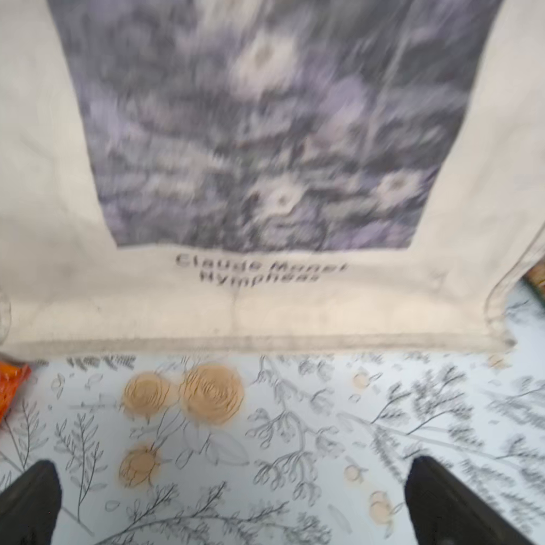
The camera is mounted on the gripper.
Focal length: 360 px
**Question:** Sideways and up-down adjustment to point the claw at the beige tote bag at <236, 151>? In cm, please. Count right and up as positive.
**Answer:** 0.3, 6.1

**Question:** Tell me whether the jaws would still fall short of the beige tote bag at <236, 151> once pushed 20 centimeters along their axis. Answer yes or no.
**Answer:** no

